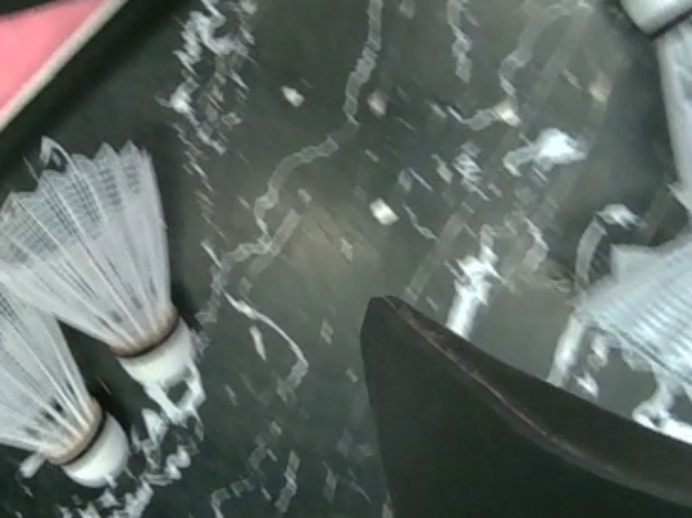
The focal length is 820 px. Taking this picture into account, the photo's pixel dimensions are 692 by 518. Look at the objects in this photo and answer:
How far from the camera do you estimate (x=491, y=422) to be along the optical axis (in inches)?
3.83

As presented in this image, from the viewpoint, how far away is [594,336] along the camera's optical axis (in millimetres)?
291

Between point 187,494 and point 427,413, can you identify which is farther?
point 187,494

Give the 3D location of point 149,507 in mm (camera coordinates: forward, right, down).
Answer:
(321, -78, 99)

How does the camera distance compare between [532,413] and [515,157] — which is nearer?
[532,413]

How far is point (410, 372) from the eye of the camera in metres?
0.128

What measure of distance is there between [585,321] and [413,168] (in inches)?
2.95

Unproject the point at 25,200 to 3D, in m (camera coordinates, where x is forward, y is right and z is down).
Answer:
(0.278, -0.115, -0.021)

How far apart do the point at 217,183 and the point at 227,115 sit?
2.4 centimetres

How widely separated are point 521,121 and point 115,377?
169 mm

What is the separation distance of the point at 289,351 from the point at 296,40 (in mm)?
109

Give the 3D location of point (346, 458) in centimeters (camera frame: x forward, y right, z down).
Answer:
(31.0, -0.1, 7.3)

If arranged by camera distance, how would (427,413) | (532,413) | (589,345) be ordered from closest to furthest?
(532,413), (427,413), (589,345)

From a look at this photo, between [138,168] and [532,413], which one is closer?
[532,413]

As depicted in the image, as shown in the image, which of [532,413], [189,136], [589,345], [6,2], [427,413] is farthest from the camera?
[589,345]

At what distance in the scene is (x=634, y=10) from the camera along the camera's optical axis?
0.242 m

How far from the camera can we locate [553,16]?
25.7 centimetres

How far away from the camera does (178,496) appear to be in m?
0.318

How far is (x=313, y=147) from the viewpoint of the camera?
27.1 centimetres

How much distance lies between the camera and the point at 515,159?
0.272m

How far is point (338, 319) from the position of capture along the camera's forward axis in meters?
0.292

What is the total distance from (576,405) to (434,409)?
2.1cm

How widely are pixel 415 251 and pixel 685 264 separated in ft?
0.253
